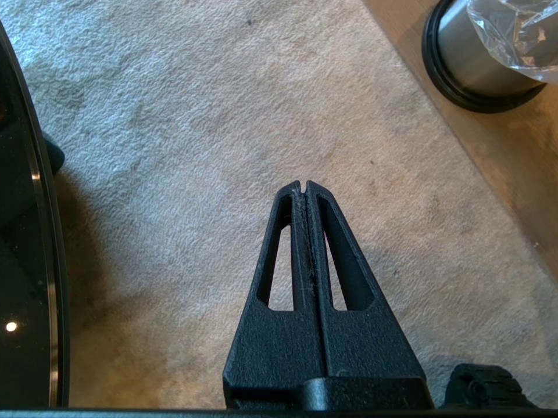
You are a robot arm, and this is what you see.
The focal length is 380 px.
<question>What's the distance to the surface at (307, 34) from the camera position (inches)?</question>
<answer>26.2 inches.</answer>
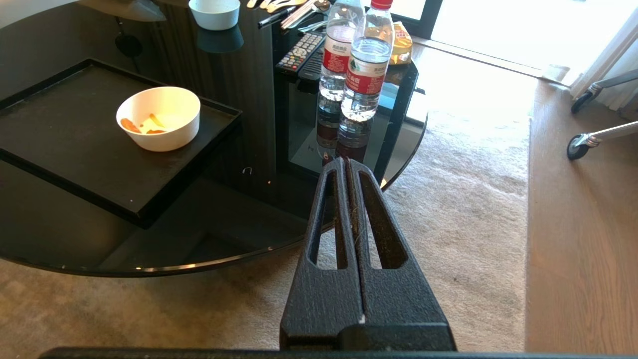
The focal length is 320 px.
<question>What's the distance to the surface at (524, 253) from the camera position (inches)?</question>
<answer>37.5 inches.</answer>
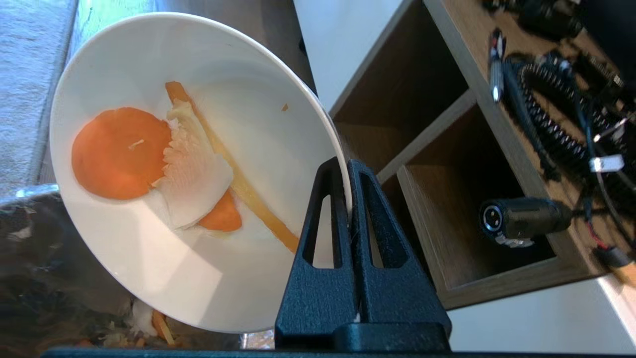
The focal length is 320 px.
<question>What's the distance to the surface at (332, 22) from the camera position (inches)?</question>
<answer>26.8 inches.</answer>
